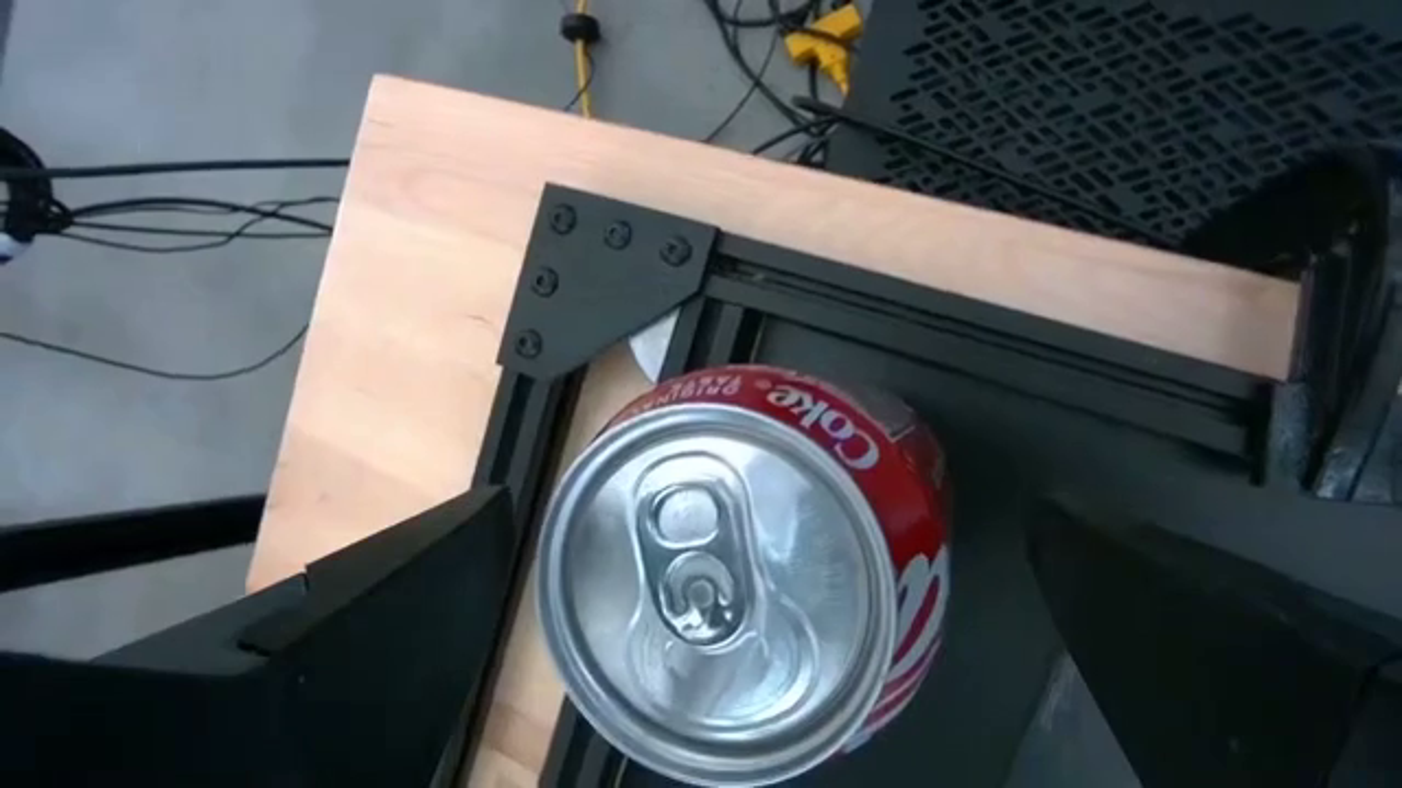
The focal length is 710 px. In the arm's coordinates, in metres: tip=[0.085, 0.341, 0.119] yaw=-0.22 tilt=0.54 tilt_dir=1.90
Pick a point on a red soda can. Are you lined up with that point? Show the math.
Red soda can: at (734, 578)
Where the gripper would land: (774, 524)
Gap right in the picture ≈ -0.002 m
Gap up in the picture ≈ -0.008 m
Picture right, in the arm's axes = (cos(yaw), sin(yaw)) = (cos(-0.22), sin(-0.22)) = (0.976, -0.218)
Picture up, in the arm's axes = (-sin(yaw), cos(yaw)) = (0.218, 0.976)
Move = gap right · picture right + gap up · picture up = -0.002 · (0.976, -0.218) + (-0.008) · (0.218, 0.976) = (-0.004, -0.007) m
New position = tip + move = (0.085, 0.341) + (-0.004, -0.007) = (0.081, 0.334) m
Distance to move = √((-0.004)² + (-0.007)²) = 0.008 m
Lined up (within 0.02 m)? 0.008 < 0.02, so yes
